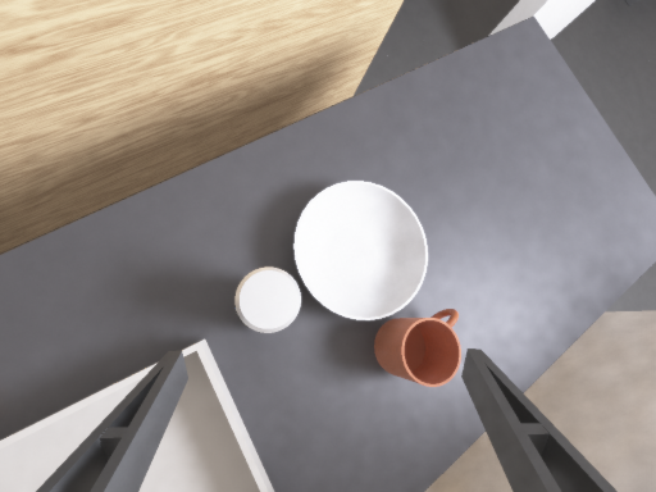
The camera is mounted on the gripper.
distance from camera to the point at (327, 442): 45.1 cm
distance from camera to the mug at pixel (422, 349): 50.6 cm
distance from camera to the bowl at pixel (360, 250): 51.3 cm
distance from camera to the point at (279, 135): 52.2 cm
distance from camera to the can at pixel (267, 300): 34.8 cm
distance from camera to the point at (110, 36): 58.1 cm
